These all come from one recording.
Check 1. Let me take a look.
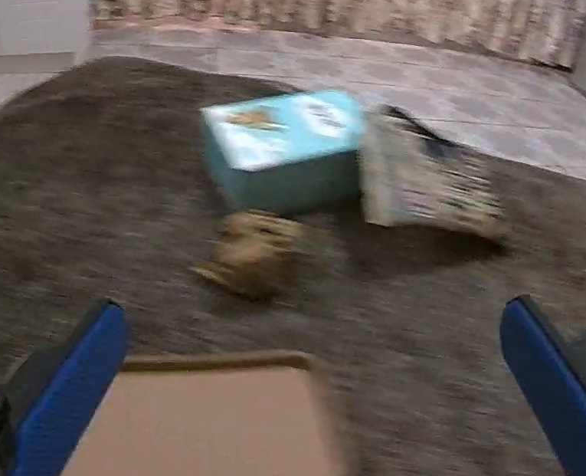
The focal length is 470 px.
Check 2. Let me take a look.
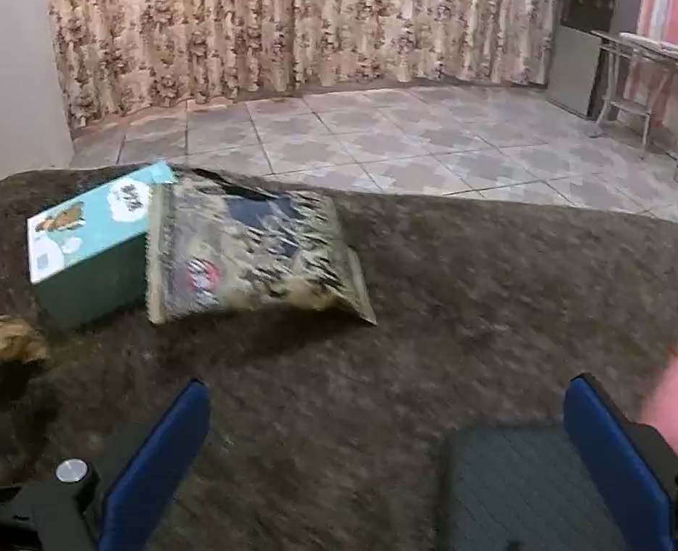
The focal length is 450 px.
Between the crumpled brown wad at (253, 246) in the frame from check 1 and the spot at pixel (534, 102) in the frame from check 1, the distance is 7 feet.
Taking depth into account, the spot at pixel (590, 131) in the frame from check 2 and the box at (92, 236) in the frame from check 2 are 8 feet apart.
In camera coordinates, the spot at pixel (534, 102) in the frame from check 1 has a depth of 7 feet.
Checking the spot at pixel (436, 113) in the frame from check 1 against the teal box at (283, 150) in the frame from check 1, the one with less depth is the teal box at (283, 150) in the frame from check 1.
